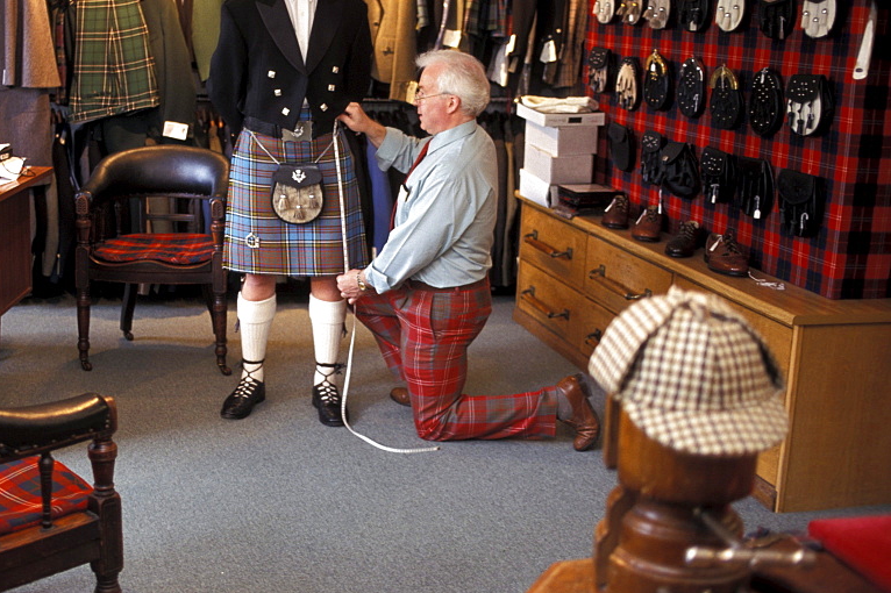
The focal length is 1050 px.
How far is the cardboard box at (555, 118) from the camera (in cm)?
434.0
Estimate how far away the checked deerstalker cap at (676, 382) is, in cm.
96.8
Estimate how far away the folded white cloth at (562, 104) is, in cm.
442.2
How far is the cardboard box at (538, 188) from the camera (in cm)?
451.2
